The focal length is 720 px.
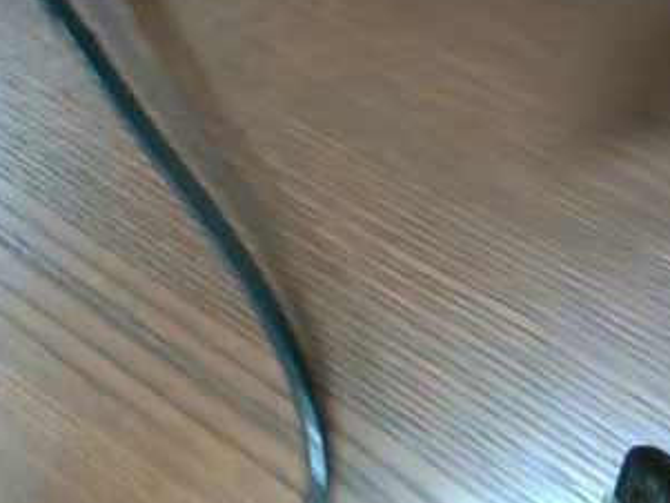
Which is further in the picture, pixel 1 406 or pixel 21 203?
pixel 1 406

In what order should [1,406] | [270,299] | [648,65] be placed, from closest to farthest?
[648,65] < [270,299] < [1,406]

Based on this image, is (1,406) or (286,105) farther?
(1,406)

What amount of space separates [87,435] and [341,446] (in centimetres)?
7.0

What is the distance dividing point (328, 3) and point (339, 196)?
1.53 inches

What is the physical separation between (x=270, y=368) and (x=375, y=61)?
73 millimetres

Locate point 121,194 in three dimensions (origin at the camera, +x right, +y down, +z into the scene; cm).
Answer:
(-5.0, -1.3, 16.6)

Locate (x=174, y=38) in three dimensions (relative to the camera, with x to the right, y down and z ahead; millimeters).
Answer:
(-35, -46, 151)

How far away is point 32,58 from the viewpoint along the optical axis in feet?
0.532

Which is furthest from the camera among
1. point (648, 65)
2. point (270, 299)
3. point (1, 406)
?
point (1, 406)

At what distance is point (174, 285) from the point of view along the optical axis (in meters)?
0.168

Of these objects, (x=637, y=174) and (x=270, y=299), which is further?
(x=270, y=299)

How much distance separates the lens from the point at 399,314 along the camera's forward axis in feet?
0.509

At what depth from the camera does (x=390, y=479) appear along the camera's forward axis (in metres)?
0.167

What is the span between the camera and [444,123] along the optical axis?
141mm

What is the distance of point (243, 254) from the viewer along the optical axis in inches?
6.28

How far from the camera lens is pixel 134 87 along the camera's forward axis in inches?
6.18

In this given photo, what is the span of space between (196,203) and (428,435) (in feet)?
0.234

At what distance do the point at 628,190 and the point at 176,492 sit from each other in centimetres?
12.9

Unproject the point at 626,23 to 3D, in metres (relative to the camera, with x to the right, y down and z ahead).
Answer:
(0.050, -0.040, 0.128)

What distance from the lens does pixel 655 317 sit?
141mm

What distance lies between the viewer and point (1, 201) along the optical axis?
17.6 cm

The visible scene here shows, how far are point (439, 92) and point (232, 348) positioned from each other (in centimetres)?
7.5
